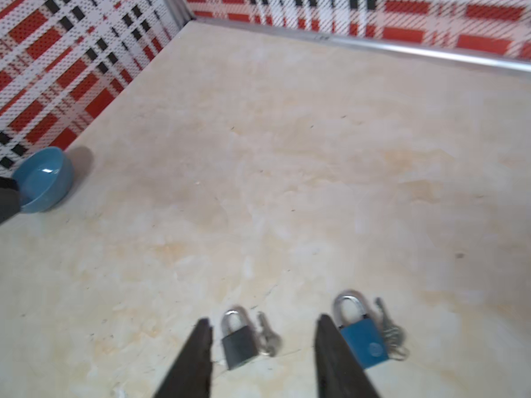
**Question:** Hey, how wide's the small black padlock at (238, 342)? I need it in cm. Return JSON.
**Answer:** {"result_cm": 3.4}

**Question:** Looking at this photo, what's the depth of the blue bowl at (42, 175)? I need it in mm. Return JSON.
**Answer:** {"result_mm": 541}

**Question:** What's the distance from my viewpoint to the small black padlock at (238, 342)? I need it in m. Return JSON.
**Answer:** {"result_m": 0.306}

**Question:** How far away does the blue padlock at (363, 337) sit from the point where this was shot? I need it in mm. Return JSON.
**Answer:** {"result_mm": 275}

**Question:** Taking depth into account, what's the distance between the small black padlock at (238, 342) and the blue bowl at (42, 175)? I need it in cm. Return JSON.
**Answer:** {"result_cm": 46.5}

